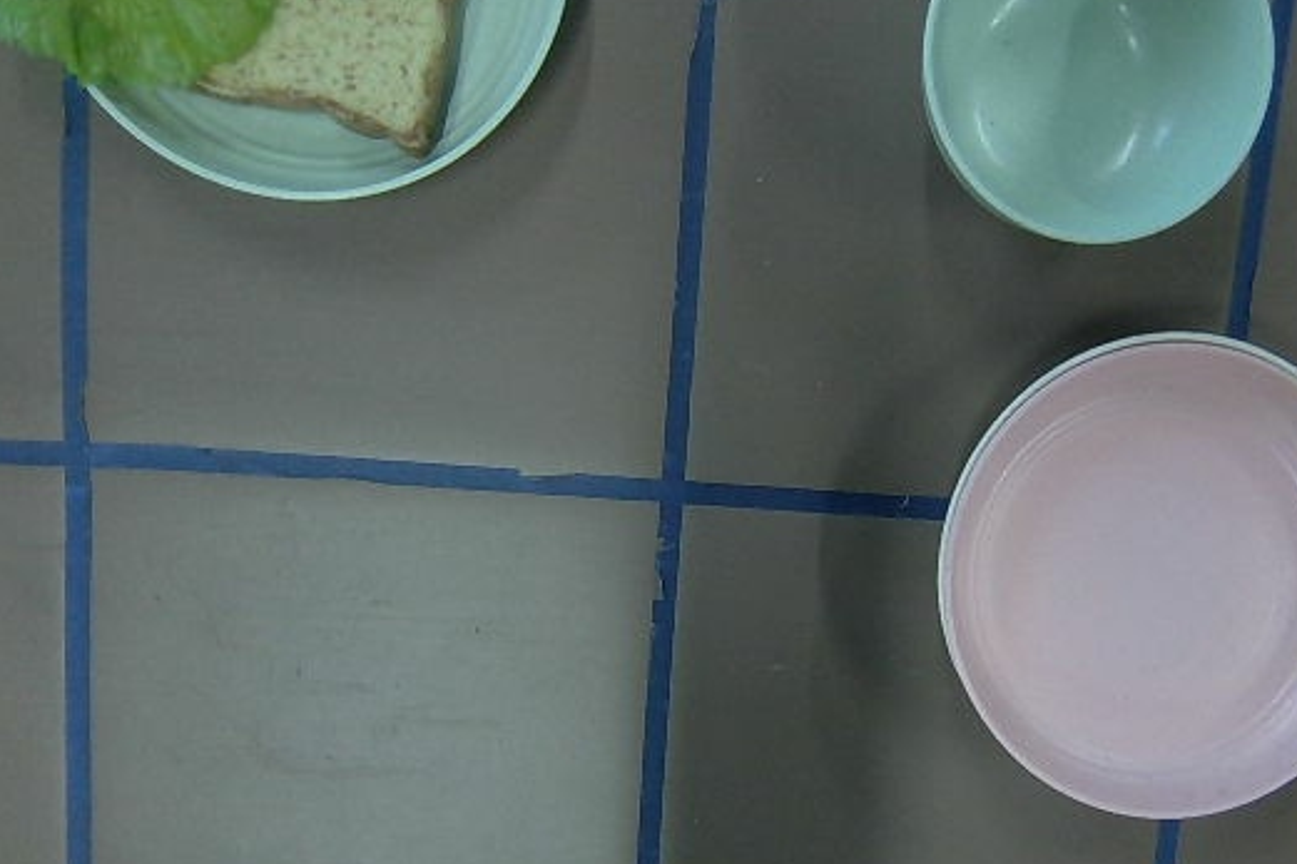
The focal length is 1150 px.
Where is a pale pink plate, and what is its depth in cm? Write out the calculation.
Position in the image: (1168, 554)
Opposite edges: (1063, 365), (1275, 788)
Apparent size = √((1275 − 1063)² + (788 − 365)²) = 473 px
Actual size ≈ 20.7 cm
Distance from the camera = focal length × actual size / apparent size = 1150 × 20.7 / 473 = 50.3 cm
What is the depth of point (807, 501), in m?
0.50
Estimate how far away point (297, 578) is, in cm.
48.5
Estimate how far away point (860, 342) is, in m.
0.50
